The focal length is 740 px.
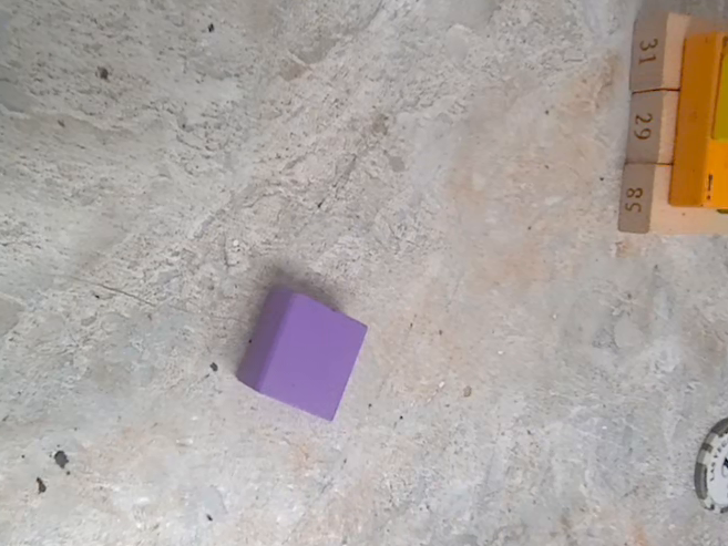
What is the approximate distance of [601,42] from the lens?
0.291 m

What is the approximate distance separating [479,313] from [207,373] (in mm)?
103

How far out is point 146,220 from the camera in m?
0.205

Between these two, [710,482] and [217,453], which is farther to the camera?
[710,482]

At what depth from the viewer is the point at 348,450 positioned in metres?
0.248

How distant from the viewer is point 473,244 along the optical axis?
26.8 cm

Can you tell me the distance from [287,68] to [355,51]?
24 mm

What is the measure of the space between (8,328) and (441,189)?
0.472 ft

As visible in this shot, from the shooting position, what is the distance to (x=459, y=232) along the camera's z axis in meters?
0.264

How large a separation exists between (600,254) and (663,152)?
1.63 inches

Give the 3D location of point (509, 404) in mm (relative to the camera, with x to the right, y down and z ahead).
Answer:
(52, 47, 284)

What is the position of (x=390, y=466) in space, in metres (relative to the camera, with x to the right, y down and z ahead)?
(0.008, 0.064, 0.258)

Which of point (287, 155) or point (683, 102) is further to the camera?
point (683, 102)

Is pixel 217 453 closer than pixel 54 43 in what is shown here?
No

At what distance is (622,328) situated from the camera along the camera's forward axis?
0.313 meters

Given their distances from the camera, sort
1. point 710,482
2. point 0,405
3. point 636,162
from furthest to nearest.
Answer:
point 710,482
point 636,162
point 0,405

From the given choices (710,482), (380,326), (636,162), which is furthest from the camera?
(710,482)

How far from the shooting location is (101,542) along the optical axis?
0.674ft

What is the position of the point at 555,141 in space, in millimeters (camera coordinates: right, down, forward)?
(68, -44, 284)

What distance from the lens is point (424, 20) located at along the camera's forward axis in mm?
248

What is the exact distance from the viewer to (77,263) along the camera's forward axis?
0.195 m

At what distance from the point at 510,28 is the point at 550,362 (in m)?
0.116

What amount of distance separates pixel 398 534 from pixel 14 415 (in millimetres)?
138
